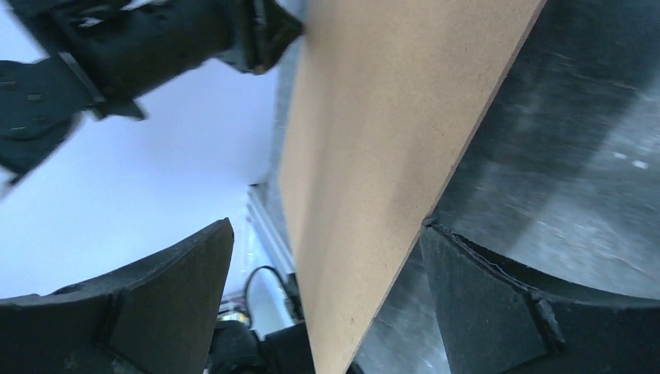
Follow the gripper's pointing line: does it get within 2 centimeters of the hardboard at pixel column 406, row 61?
(1) No
(2) Yes
-> 1
